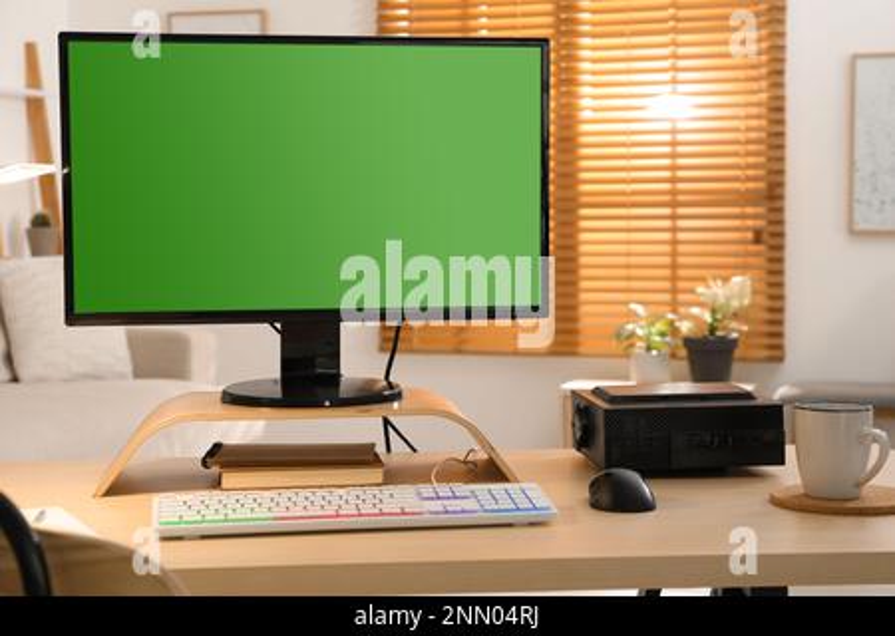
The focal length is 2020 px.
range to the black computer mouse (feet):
7.1
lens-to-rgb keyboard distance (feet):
6.9
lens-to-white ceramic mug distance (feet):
7.1
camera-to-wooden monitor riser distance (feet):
7.5
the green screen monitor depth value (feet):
8.0
